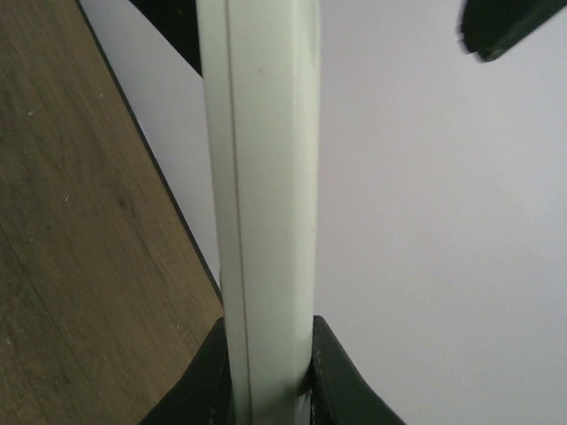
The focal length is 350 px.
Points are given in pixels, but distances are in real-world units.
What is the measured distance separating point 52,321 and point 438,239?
1.366 feet

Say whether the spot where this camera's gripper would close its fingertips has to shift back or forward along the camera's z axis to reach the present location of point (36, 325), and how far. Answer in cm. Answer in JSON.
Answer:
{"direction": "forward", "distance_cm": 15.6}

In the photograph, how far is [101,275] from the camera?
1.054 ft

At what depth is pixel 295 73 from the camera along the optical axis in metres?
0.045

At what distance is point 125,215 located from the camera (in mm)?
385

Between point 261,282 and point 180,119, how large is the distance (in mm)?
488

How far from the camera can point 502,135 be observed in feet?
1.318

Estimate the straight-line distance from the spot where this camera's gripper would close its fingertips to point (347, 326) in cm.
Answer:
41.9

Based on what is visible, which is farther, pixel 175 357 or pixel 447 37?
pixel 447 37

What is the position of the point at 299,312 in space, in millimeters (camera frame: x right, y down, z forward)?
(3, 18, 61)

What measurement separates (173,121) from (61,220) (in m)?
0.244

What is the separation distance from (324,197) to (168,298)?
0.232 metres

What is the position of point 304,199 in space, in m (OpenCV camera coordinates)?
(0.003, -0.002, 0.054)

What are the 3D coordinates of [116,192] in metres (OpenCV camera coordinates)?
(-0.186, -0.022, 0.387)

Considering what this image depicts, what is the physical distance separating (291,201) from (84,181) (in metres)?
0.362

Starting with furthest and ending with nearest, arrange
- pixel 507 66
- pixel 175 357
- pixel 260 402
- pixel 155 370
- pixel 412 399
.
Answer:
1. pixel 412 399
2. pixel 507 66
3. pixel 175 357
4. pixel 155 370
5. pixel 260 402

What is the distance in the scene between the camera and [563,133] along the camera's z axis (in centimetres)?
38.6

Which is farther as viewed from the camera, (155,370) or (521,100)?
(521,100)

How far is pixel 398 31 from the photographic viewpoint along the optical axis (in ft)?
1.352

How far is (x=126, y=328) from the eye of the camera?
321 millimetres

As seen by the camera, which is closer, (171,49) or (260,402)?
(260,402)

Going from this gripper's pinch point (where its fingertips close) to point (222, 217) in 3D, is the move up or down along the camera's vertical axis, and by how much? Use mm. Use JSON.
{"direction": "up", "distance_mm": 34}

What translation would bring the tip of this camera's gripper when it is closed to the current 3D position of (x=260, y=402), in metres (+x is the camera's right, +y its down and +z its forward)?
(-0.006, 0.003, -0.028)

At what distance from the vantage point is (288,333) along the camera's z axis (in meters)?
0.062

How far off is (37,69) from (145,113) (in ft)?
0.540

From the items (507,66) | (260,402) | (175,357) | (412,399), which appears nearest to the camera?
(260,402)

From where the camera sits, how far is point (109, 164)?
1.301 feet
